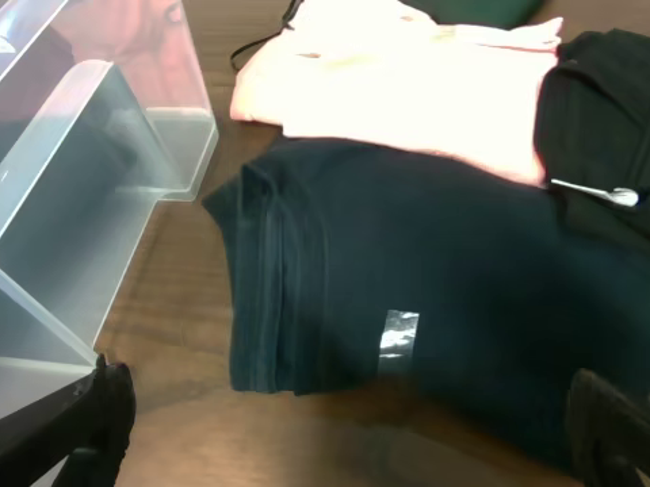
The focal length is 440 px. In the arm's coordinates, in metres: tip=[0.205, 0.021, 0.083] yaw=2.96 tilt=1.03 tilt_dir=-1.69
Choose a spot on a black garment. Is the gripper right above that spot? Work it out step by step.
Black garment: at (373, 229)
Where the gripper would land: (372, 463)
Gap right in the image ≈ 0.004 m
Gap up in the image ≈ 0.085 m
Image right, in the arm's axes = (cos(yaw), sin(yaw)) = (cos(2.96), sin(2.96)) = (-0.984, 0.181)
Image up, in the arm's axes = (-sin(yaw), cos(yaw)) = (-0.181, -0.984)
Move = gap right · image right + gap up · image up = 0.004 · (-0.984, 0.181) + 0.085 · (-0.181, -0.984) = (-0.019, -0.083) m
Goal = tip + move = (0.205, 0.021) + (-0.019, -0.083) = (0.186, -0.062) m
Length of the move = √((-0.019)² + (-0.083)²) = 0.085 m
Lined up (within 0.02 m)? 0.085 ≥ 0.02, so no
